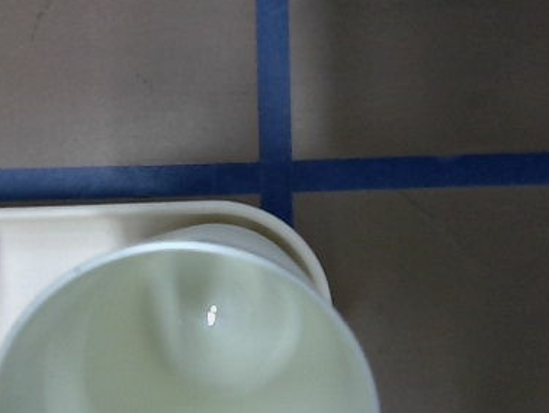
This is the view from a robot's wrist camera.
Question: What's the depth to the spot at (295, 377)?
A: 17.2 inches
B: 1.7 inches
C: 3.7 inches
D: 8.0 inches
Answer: D: 8.0 inches

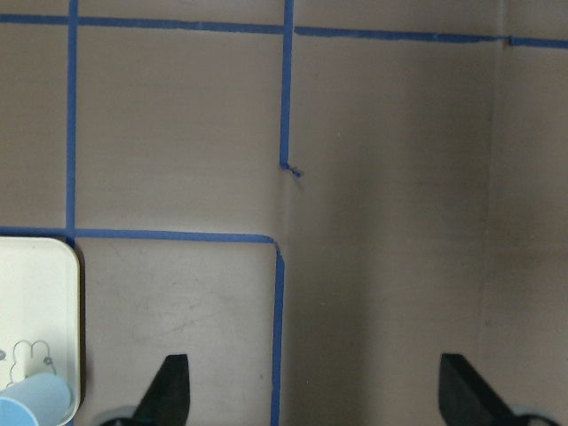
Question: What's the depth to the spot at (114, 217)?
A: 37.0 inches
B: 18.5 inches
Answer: B: 18.5 inches

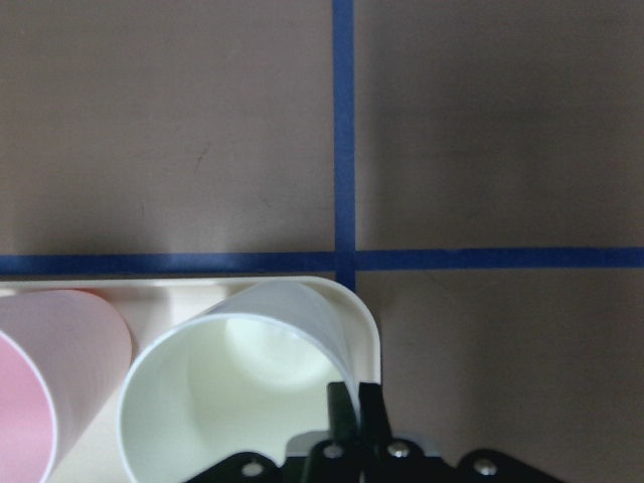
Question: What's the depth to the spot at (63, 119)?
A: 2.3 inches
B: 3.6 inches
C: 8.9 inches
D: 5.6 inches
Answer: C: 8.9 inches

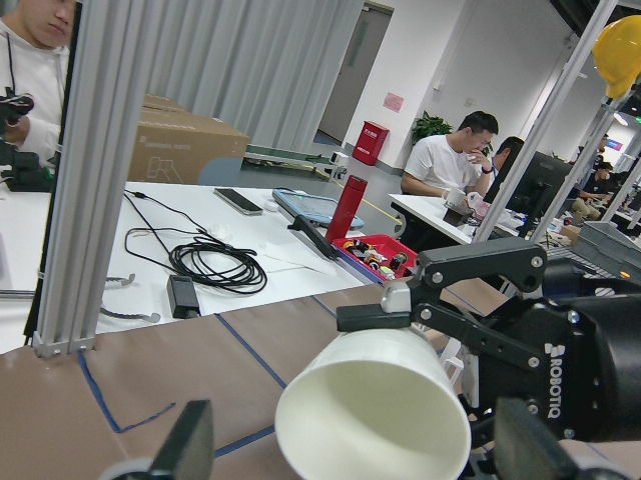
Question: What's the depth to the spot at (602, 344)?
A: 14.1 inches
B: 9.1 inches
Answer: B: 9.1 inches

